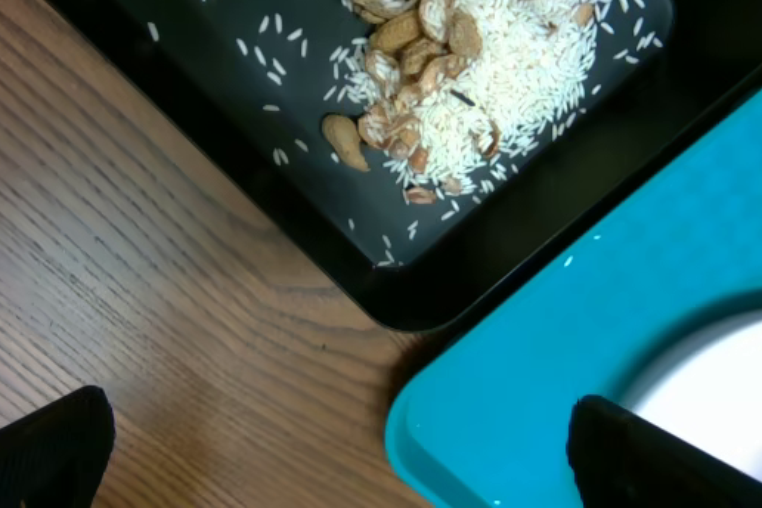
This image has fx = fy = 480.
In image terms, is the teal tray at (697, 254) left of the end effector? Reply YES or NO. NO
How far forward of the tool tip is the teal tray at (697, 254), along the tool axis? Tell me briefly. 14.3 cm in the pointing direction.
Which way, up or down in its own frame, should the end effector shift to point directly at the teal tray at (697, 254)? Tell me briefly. You'd move down.
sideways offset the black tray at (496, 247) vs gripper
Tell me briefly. About 6.5 cm to the right, I think.
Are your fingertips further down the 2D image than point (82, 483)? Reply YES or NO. NO.
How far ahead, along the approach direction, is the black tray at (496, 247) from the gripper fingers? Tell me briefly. 10.8 cm in the pointing direction.
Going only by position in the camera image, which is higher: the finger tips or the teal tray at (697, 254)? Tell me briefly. In the camera image, the teal tray at (697, 254) appears higher than the finger tips.
